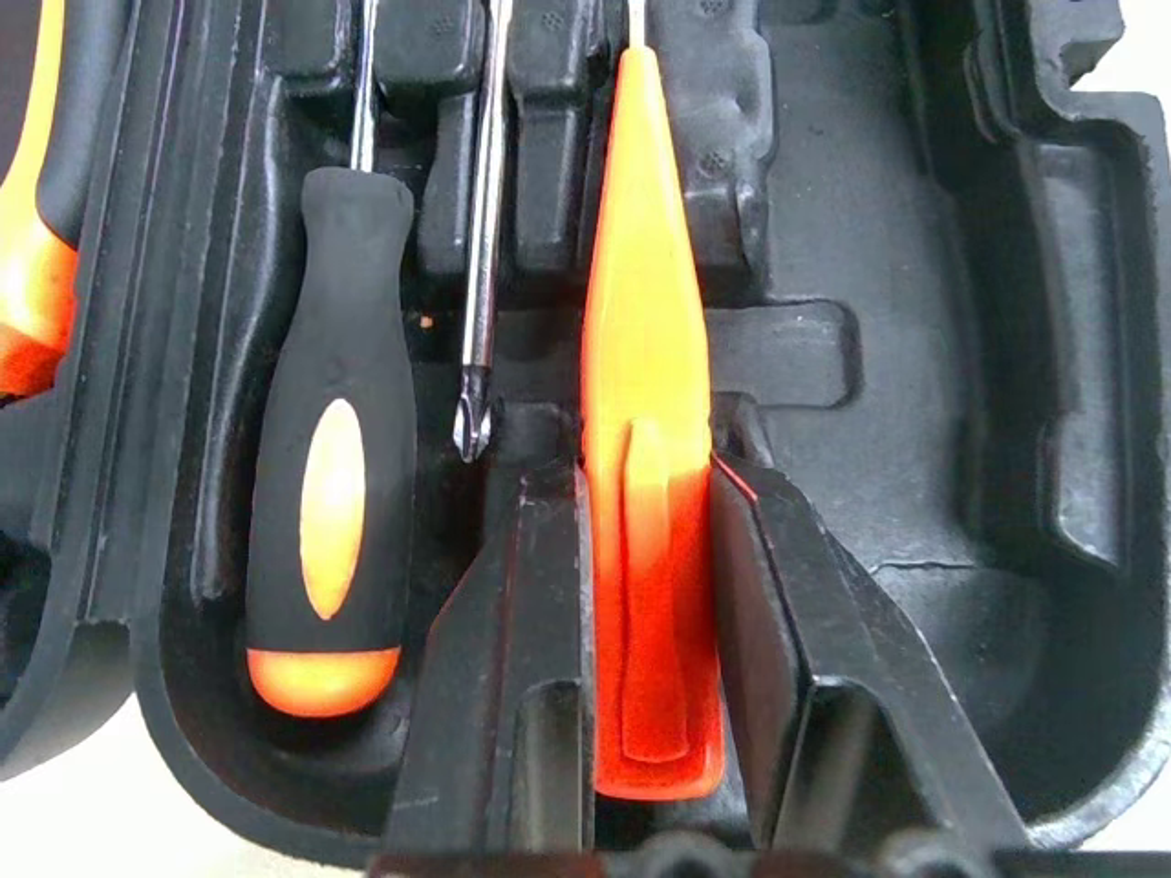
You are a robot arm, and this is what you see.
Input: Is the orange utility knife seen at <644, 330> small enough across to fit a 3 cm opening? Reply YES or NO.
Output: YES
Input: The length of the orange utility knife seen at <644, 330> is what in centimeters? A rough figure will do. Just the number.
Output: 11
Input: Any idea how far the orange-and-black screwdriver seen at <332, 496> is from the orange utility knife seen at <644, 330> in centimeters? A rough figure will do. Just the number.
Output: 5
